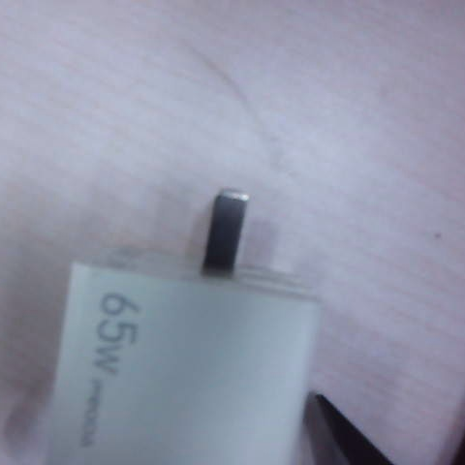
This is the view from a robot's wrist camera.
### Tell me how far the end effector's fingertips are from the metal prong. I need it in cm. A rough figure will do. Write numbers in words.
four centimetres

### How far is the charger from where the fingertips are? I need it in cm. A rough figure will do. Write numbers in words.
three centimetres

